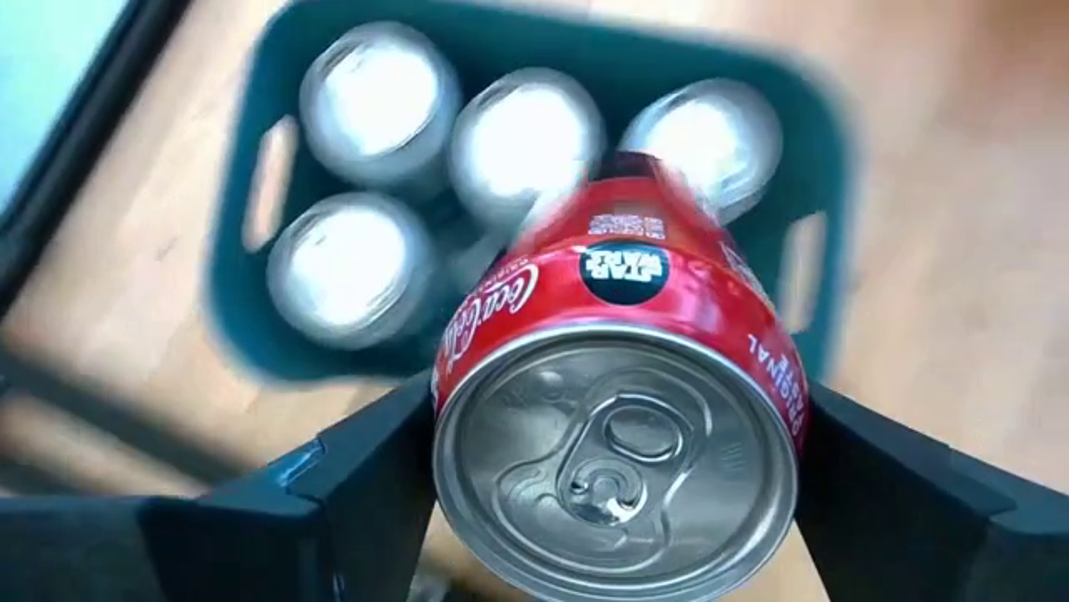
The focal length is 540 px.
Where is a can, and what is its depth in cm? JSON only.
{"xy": [618, 382], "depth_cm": 7.9}
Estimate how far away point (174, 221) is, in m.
0.35
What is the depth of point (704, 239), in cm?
9.5
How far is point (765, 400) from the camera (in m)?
0.08
